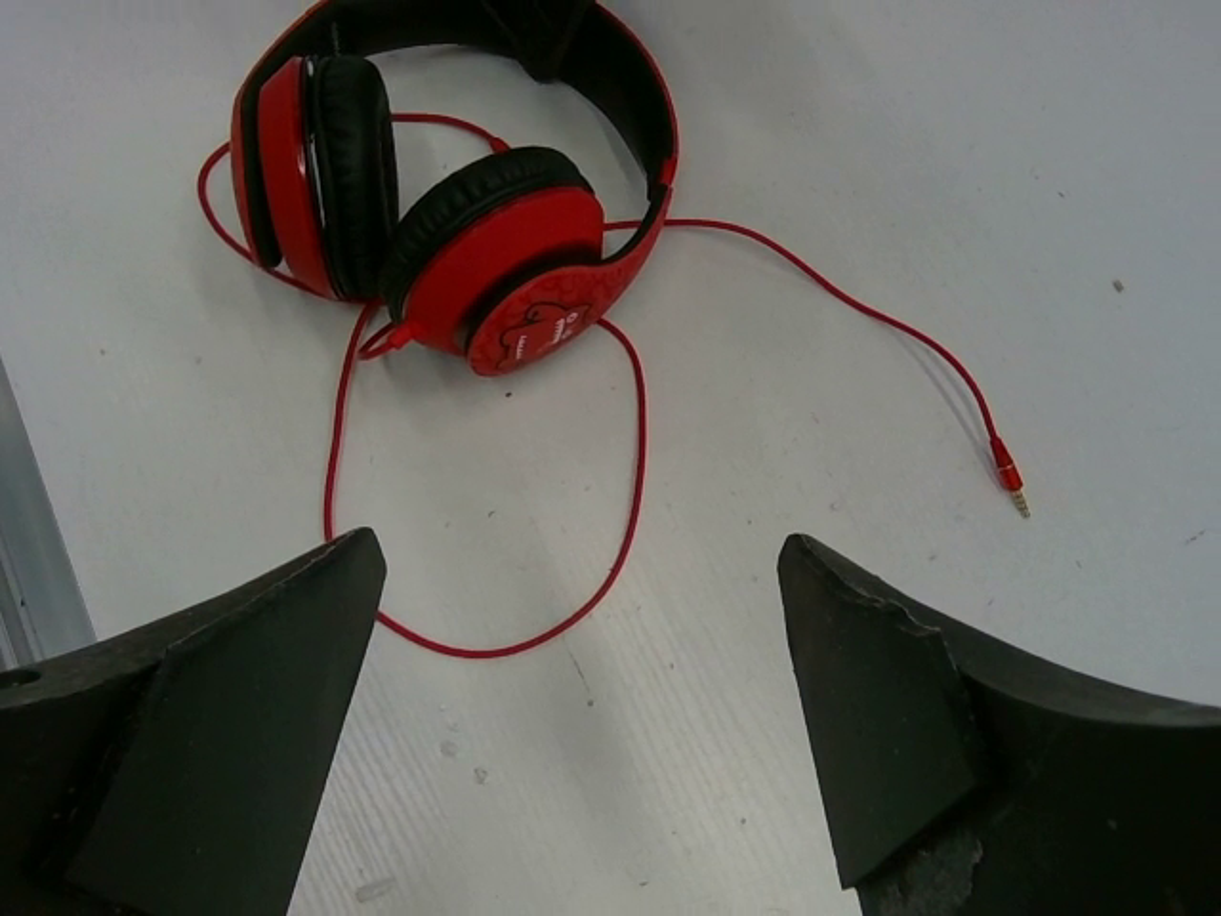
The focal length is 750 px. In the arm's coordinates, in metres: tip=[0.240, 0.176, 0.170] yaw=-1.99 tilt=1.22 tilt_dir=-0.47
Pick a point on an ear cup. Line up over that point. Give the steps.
Ear cup: pixel (350, 105)
Where the gripper would land: (544, 635)
Offset right in the image ≈ -0.077 m
Offset up in the image ≈ 0.167 m
Image right, in the arm's axes = (cos(yaw), sin(yaw)) = (cos(-1.99), sin(-1.99)) = (-0.407, -0.913)
Image up, in the arm's axes = (-sin(yaw), cos(yaw)) = (0.913, -0.407)
Move = offset right × image right + offset up × image up = -0.077 × (-0.407, -0.913) + 0.167 × (0.913, -0.407) = (0.184, 0.002) m
Target = tip + move = (0.240, 0.176) + (0.184, 0.002) = (0.424, 0.178) m
Distance to move = √(0.184² + 0.002²) = 0.184 m
Already lined up (within 0.02 m)? 0.184 ≥ 0.02, so no
